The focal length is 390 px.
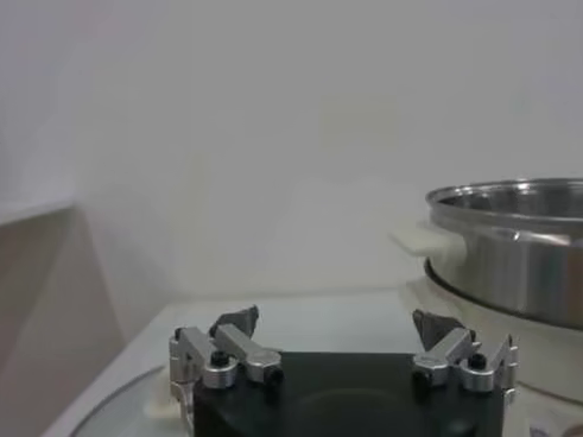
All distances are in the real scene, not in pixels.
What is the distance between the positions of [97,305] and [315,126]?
54.9 cm

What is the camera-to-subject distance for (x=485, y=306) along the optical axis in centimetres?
29.3

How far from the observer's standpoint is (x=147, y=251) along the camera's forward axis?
0.766 metres

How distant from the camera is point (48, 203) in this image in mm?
734

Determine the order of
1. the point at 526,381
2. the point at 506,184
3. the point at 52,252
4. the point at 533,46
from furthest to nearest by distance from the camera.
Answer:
1. the point at 52,252
2. the point at 533,46
3. the point at 506,184
4. the point at 526,381

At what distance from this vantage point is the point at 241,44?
0.679 metres

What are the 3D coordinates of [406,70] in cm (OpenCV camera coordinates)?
(20.1, -25.6, 66.3)

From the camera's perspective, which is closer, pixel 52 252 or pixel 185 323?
pixel 185 323

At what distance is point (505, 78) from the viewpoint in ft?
2.127

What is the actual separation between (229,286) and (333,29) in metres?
0.502

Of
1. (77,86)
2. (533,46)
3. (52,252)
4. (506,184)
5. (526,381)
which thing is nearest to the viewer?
(526,381)

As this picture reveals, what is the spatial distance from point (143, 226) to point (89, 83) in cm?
26.7

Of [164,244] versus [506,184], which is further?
[164,244]

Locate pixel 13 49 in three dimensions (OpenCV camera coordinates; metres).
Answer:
(-0.481, -0.294, 0.715)

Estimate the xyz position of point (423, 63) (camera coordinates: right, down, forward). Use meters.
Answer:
(0.229, -0.268, 0.658)

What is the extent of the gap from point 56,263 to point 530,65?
94.2 cm

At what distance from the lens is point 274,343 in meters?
0.583

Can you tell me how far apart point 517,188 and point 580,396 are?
27.8 centimetres

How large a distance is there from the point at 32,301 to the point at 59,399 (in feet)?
0.711

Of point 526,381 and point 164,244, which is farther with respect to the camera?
point 164,244

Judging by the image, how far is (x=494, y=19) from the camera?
0.633 metres

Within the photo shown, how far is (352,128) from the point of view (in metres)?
0.690

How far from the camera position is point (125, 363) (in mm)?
578
